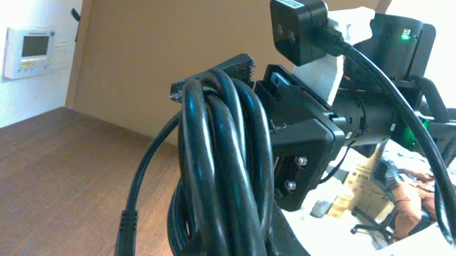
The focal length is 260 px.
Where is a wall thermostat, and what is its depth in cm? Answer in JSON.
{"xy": [28, 42], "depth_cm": 62.2}
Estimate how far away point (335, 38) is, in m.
0.169
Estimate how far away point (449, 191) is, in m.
0.144
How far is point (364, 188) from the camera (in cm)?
267.7
